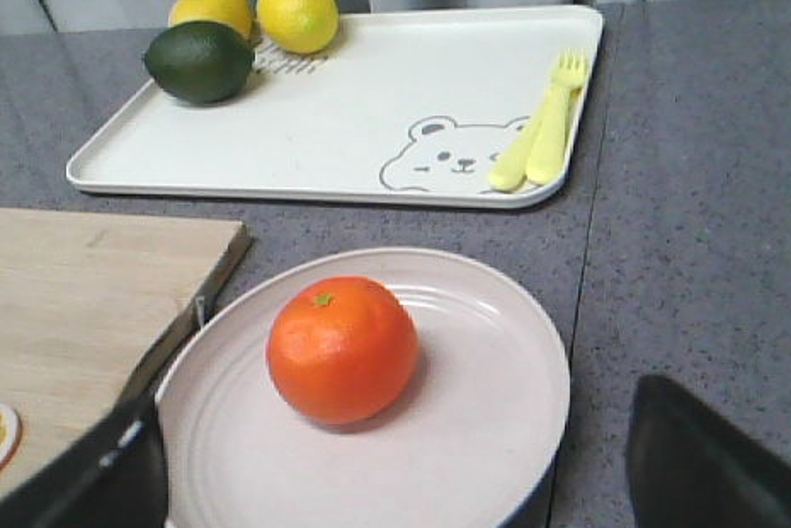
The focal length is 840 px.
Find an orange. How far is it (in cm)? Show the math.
Pixel: (344, 336)
Endpoints: (283, 394), (401, 305)
Span in pixels = √((401 - 283)² + (394 - 305)²) = 148 px
Real span ≈ 6.8 cm
Distance = focal length × real span / span in pixels = 840 × 6.8 / 148 = 38.6 cm
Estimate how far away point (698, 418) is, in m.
0.099
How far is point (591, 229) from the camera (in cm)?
48.6
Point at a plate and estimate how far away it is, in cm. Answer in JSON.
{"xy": [290, 506], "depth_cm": 36.9}
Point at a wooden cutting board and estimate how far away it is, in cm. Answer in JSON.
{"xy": [29, 310], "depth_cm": 49.7}
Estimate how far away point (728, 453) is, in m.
0.090
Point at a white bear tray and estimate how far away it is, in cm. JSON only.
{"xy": [404, 111], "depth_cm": 62.9}
